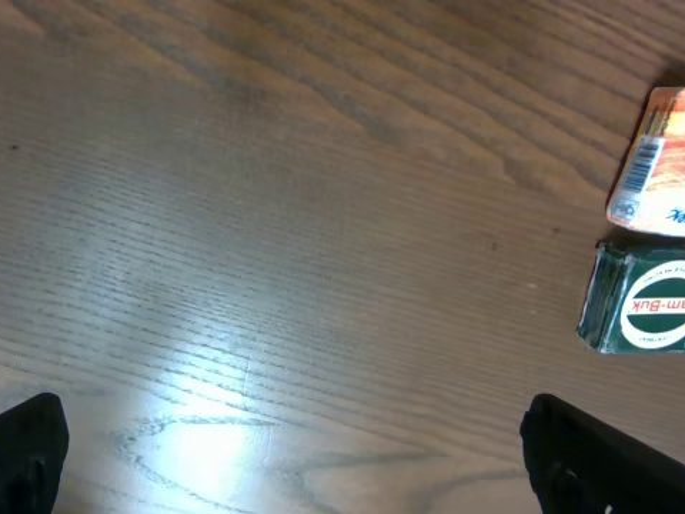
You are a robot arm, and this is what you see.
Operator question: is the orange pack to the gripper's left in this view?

Nope

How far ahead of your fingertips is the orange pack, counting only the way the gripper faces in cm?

About 16.3 cm

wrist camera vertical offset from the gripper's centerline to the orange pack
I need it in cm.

Up: 1.5 cm

